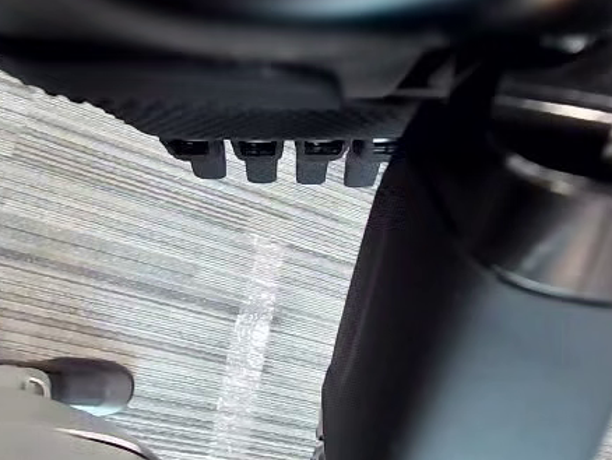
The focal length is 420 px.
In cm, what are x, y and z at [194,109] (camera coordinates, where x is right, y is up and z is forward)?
(-1.7, 1.8, 6.3)

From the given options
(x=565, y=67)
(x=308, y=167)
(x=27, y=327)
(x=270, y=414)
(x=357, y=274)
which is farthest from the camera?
(x=270, y=414)

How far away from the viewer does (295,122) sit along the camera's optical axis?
6.7cm

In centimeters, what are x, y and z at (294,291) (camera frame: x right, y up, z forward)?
(-1.7, -8.6, 58.0)

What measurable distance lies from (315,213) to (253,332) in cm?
18.9

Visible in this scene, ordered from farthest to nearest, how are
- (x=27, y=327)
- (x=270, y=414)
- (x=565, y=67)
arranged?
1. (x=270, y=414)
2. (x=27, y=327)
3. (x=565, y=67)

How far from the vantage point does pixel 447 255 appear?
4.5cm

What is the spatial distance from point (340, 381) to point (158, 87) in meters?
0.050

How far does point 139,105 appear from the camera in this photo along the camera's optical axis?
6.2 cm

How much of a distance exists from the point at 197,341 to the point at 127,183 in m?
0.220

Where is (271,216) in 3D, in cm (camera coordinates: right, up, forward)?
(-4.9, 2.0, 58.3)

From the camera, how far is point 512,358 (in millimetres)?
43

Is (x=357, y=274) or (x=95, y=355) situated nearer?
(x=357, y=274)

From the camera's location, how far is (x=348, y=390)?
59mm

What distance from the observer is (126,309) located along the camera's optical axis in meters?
0.501

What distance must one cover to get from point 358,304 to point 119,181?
521 millimetres

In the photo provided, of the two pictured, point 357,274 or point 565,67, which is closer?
point 565,67

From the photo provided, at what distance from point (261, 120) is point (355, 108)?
0.052ft

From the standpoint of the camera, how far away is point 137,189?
0.524 metres

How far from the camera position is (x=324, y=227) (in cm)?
61.0

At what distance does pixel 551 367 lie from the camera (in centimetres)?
4.2

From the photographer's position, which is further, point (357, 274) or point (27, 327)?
point (27, 327)
